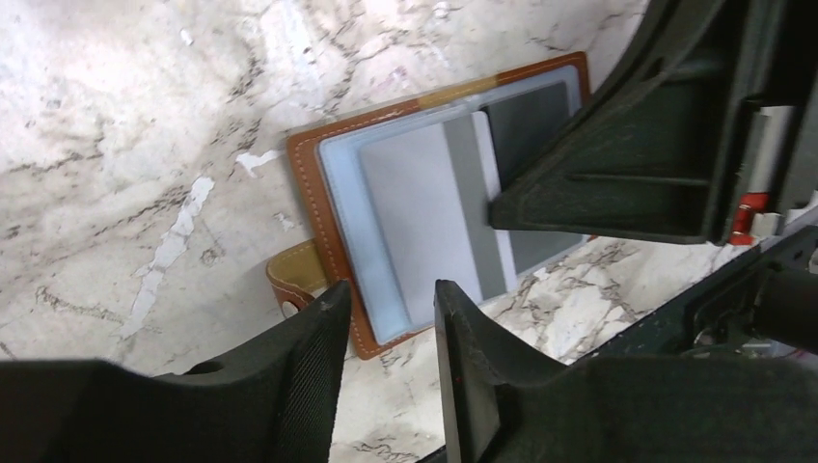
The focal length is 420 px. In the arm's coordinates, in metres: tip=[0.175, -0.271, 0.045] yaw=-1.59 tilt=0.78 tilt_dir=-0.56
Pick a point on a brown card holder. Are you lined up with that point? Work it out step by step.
Brown card holder: pixel (311, 265)
Where the gripper would land if it went straight down: (362, 267)
Error right in the picture ~ -0.020 m
Error up in the picture ~ 0.002 m
Picture right, in the arm's axes = (cos(yaw), sin(yaw)) = (cos(-1.59), sin(-1.59)) = (-0.019, -1.000)
Picture up, in the arm's axes = (-sin(yaw), cos(yaw)) = (1.000, -0.019)
Move = error right * picture right + error up * picture up = -0.020 * (-0.019, -1.000) + 0.002 * (1.000, -0.019) = (0.002, 0.020) m
New position = tip + move = (0.175, -0.271) + (0.002, 0.020) = (0.177, -0.251) m
Length of the move = sqrt(0.002**2 + 0.020**2) = 0.02010 m
Lined up (within 0.02 m)? 0.02010 >= 0.02, so no
